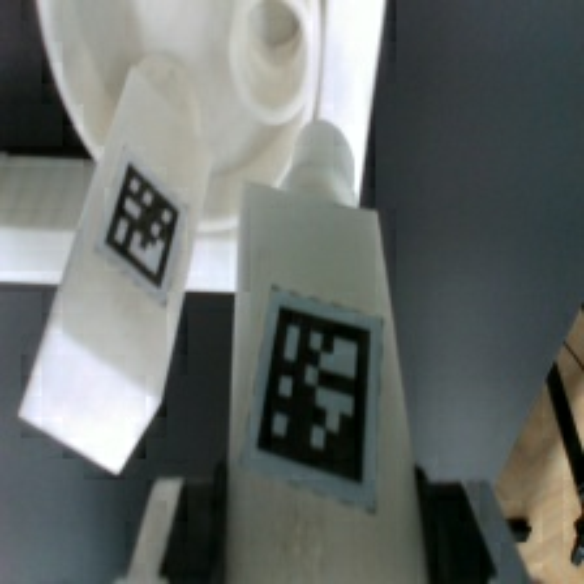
Along the camera's viewing axis, the surface at (9, 76) is 0.190 m out.
Between the surface at (567, 84) and the surface at (6, 462), the one lying at greater depth is the surface at (6, 462).
By my estimate, the surface at (76, 368) is 0.129 m from the camera.
Out of the surface at (460, 105) and the surface at (126, 535), closest to the camera is the surface at (460, 105).
